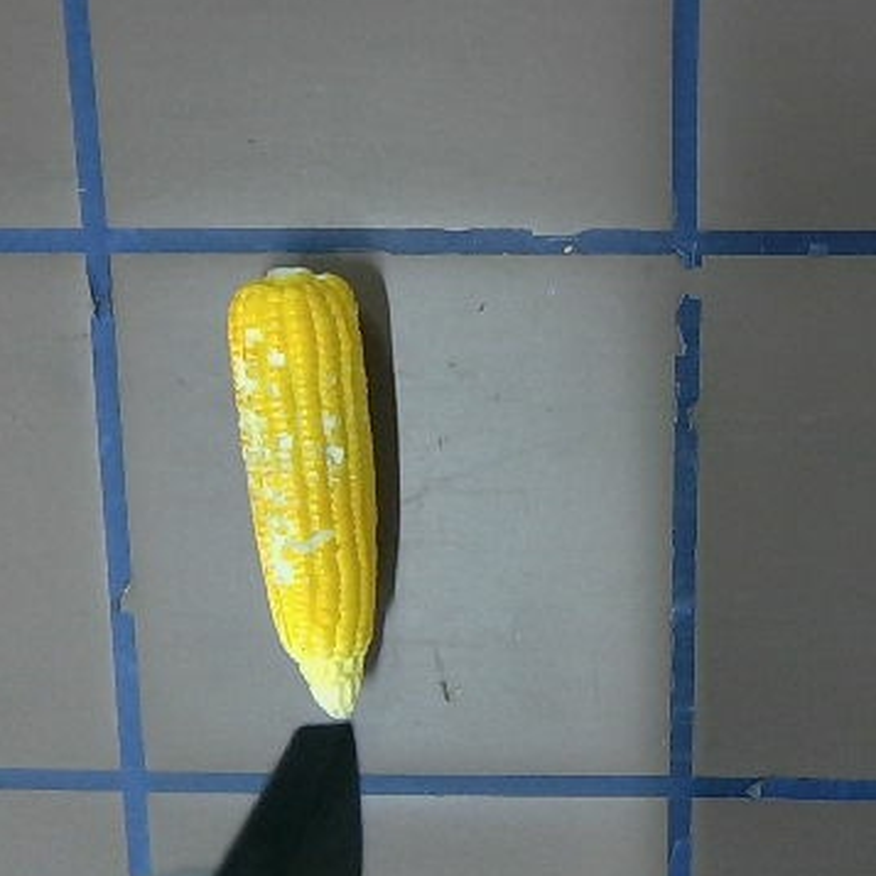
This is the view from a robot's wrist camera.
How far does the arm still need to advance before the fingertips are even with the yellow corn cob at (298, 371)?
around 28.2 centimetres
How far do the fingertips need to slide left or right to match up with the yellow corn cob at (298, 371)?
13.4 centimetres to the left
